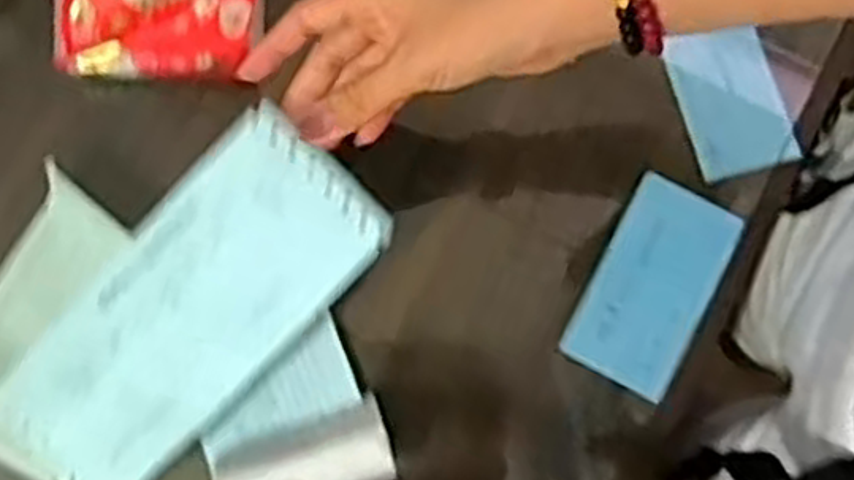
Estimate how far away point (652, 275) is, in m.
0.639
